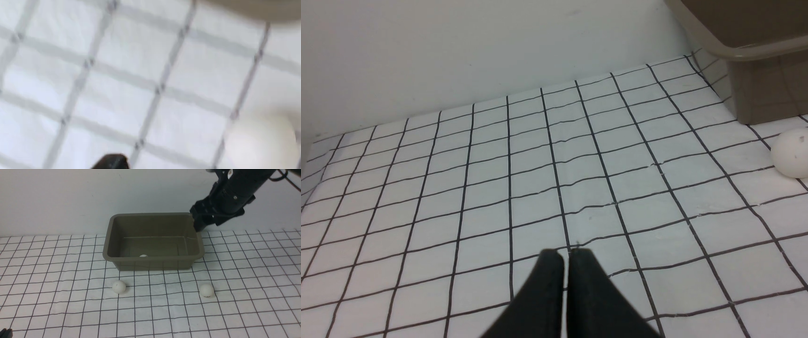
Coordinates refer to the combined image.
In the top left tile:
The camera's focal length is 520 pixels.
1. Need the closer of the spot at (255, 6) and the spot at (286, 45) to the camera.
The nearer one is the spot at (255, 6).
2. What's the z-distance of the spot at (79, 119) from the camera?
Somewhere near 33 centimetres.
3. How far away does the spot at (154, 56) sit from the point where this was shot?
I'd say 32 centimetres.
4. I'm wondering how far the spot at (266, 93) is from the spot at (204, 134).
It's about 5 centimetres.
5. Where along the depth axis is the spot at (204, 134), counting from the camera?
Depth: 32 centimetres.
